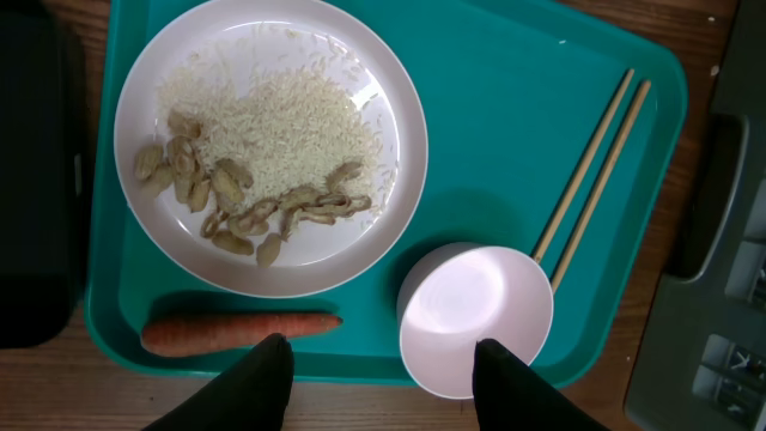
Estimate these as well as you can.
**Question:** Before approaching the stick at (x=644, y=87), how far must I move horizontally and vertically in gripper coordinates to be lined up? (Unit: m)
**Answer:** Right by 0.213m, up by 0.028m

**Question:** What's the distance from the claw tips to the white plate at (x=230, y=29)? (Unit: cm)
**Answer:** Approx. 21.3cm

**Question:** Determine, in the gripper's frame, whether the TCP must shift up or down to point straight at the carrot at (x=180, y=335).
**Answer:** Down

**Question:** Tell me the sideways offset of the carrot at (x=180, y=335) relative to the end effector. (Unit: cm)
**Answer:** Left by 13.0cm

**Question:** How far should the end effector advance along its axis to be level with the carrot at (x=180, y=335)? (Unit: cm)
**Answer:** Approx. 11.7cm

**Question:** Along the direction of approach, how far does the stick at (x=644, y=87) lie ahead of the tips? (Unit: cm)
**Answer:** Approx. 25.9cm

